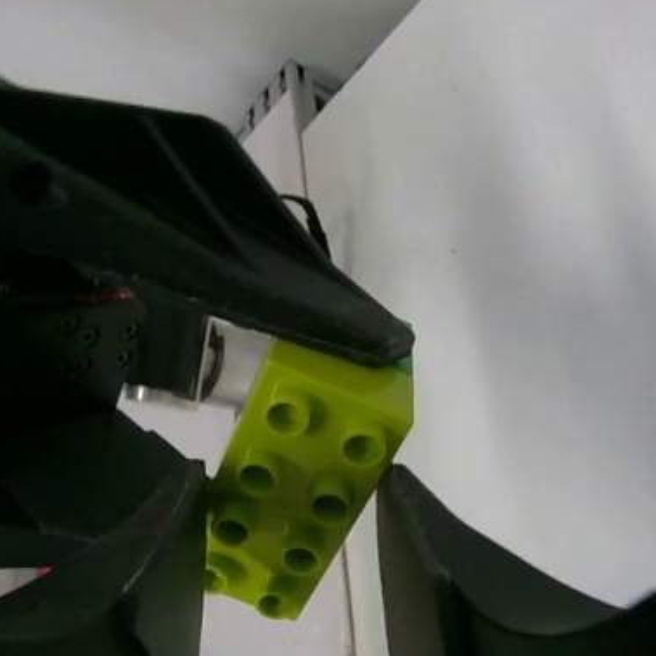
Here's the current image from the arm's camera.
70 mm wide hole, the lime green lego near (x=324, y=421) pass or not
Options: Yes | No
Yes
